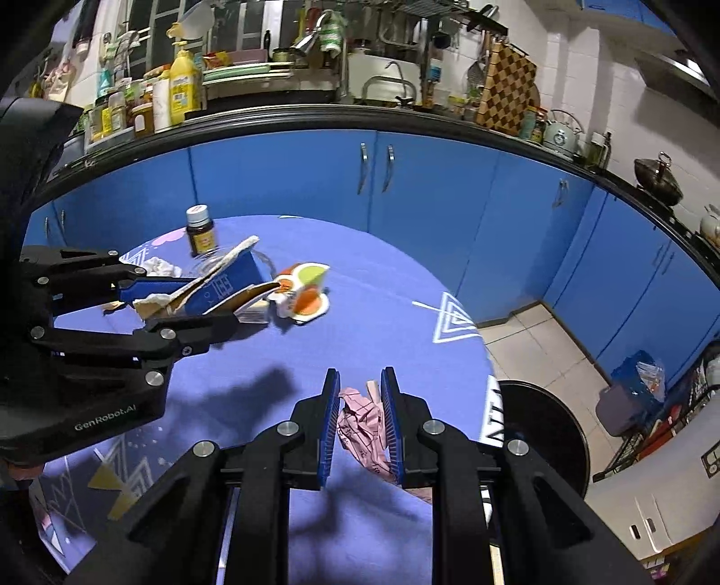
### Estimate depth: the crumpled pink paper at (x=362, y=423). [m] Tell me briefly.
The depth of the crumpled pink paper at (x=362, y=423) is 0.11 m.

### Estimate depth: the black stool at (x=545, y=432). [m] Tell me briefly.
The depth of the black stool at (x=545, y=432) is 0.30 m.

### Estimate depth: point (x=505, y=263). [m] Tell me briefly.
The depth of point (x=505, y=263) is 0.92 m.

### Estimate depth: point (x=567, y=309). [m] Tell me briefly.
The depth of point (x=567, y=309) is 1.13 m.

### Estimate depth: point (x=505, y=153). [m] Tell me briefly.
The depth of point (x=505, y=153) is 0.60 m.

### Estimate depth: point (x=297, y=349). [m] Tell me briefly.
The depth of point (x=297, y=349) is 0.25 m.

